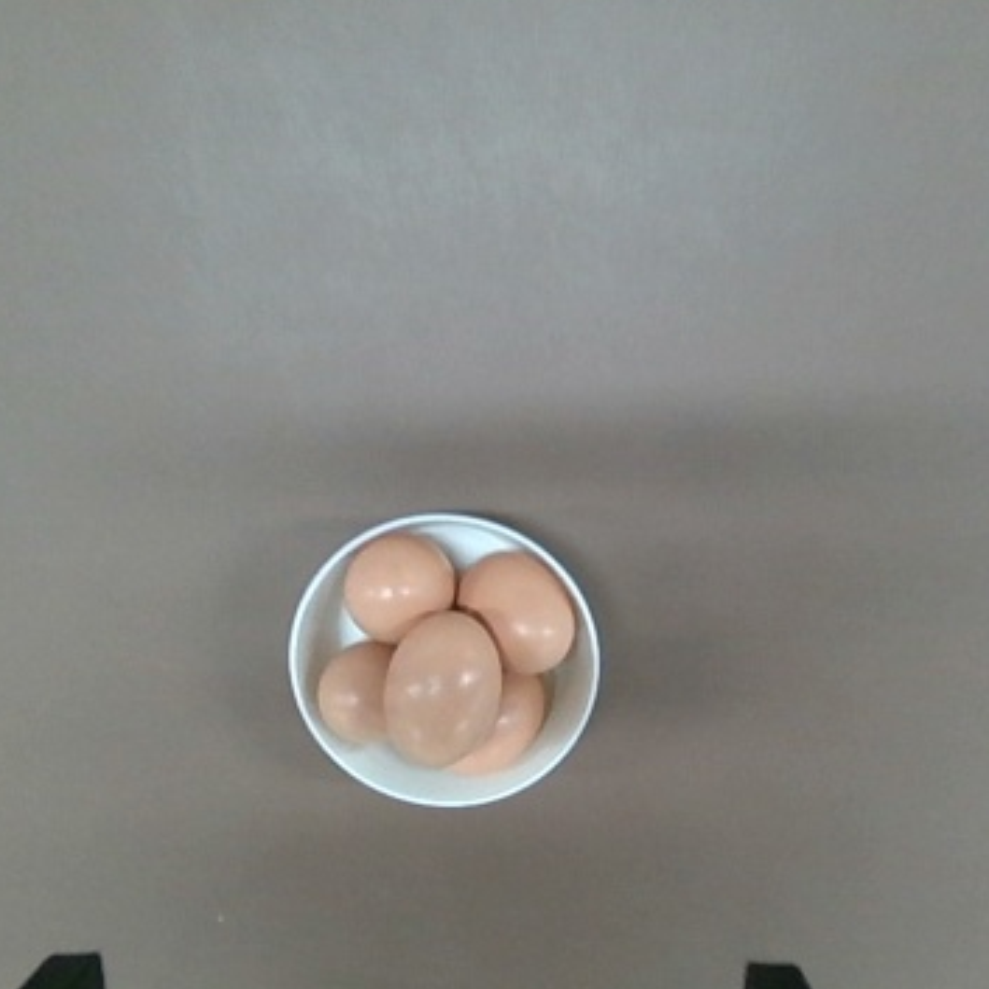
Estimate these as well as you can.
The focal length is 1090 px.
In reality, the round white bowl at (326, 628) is 12.0 cm wide.
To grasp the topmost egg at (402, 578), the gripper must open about 4.2 cm.
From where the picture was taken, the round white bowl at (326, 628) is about 43.1 cm away.
